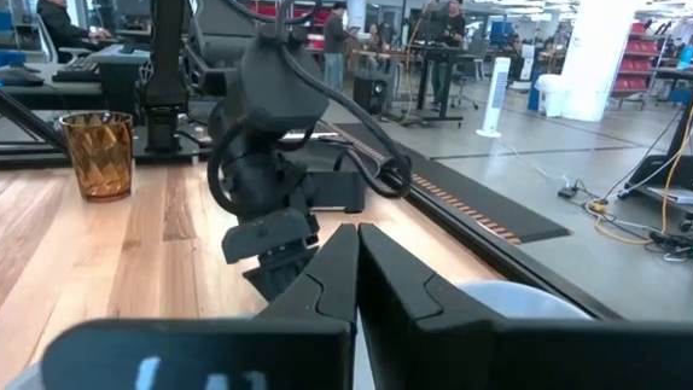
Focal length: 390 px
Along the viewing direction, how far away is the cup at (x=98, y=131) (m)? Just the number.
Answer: 0.507
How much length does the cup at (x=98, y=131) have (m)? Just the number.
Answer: 0.130
